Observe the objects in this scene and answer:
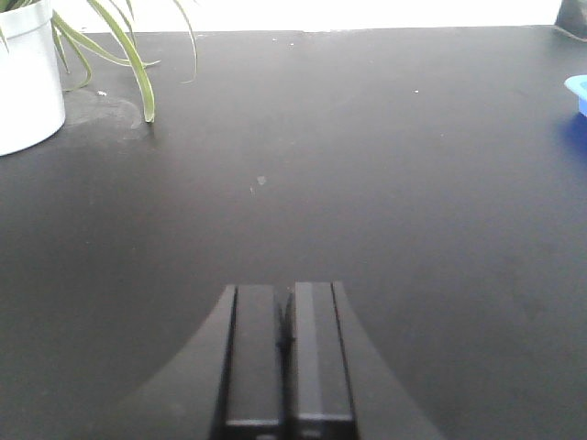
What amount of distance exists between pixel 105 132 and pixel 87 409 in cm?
32.1

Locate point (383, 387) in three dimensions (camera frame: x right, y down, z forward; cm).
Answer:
(1.8, 3.4, 8.1)

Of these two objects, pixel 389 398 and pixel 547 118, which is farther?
pixel 547 118

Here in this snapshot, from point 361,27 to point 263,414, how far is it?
0.796 metres

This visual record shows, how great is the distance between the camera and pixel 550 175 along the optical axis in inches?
16.01

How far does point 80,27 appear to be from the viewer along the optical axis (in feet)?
2.609

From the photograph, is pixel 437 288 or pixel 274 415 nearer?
pixel 274 415

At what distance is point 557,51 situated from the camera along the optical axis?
0.674m

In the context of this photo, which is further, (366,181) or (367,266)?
(366,181)

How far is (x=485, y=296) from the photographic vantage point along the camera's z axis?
0.294 m

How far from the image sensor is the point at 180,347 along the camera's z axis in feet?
0.861

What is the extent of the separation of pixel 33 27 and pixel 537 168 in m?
0.478

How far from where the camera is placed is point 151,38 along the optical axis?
760 millimetres

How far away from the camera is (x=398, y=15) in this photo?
0.781m

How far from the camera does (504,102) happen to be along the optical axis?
534mm

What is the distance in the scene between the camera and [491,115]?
19.94 inches

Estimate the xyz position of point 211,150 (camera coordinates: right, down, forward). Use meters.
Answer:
(-0.073, -0.049, 0.452)

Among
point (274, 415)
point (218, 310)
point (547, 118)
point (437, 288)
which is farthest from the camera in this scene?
point (547, 118)

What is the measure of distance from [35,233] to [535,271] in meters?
0.366

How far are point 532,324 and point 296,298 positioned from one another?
22.9 cm

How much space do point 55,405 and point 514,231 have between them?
0.324 metres

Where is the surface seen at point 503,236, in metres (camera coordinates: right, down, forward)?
(0.165, 0.028, 0.341)

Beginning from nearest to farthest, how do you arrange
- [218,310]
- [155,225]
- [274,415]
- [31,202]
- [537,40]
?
[274,415], [218,310], [155,225], [31,202], [537,40]
